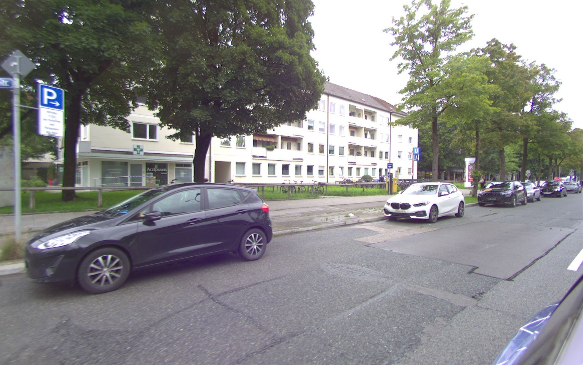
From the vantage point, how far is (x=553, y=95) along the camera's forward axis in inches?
1166

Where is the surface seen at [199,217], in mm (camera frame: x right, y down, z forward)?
(-1484, 610, 5052)

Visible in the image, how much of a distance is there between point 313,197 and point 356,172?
99.0ft

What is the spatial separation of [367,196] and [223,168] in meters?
18.2

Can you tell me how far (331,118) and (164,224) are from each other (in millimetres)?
39996

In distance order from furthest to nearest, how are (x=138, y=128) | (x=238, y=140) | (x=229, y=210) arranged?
1. (x=238, y=140)
2. (x=138, y=128)
3. (x=229, y=210)

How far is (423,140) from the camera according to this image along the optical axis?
62639mm

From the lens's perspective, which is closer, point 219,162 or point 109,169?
point 109,169

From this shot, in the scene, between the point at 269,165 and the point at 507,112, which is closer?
the point at 507,112

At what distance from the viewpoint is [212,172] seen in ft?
100.0

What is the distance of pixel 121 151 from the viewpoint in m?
25.0

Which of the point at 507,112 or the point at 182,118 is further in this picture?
the point at 507,112

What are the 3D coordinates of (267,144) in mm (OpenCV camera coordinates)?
(-2483, -4063, 37391)

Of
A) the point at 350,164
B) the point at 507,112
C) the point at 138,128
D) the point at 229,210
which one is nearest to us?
the point at 229,210

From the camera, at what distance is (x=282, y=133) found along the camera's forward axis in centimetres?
3650

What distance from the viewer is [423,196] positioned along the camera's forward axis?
11.0 meters

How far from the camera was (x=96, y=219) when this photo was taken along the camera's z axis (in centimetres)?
435

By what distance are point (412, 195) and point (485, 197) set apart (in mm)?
9632

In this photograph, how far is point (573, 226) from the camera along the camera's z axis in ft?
31.7

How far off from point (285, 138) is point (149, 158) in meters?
17.5

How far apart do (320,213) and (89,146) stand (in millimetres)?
19954

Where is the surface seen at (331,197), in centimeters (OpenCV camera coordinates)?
(274, 110, 1875)

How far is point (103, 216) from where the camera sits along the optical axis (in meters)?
4.47
